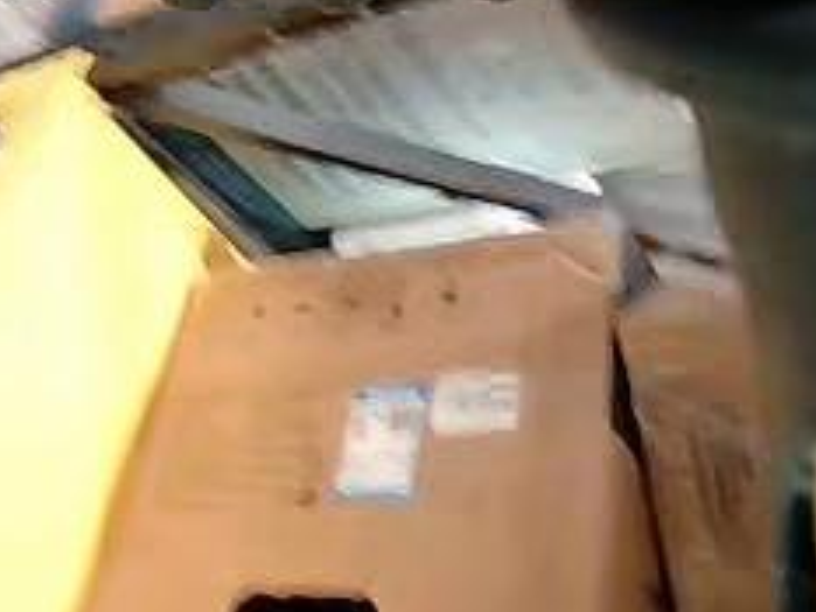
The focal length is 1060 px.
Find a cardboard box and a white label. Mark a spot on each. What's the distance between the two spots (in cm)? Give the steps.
Cardboard box: pixel (379, 470), depth ~ 52.1 cm
White label: pixel (471, 403), depth ~ 51.9 cm
Offset in the image plane ~ 5.5 cm
Depth offset = 52.1 - 51.9 = 0.2 cm
Total distance = sqrt(offset in the image plane**2 + depth offset**2) = sqrt(5.5**2 + 0.2**2) = 5.5 cm
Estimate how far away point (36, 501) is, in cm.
55.8
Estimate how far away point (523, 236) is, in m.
0.573
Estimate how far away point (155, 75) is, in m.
0.623
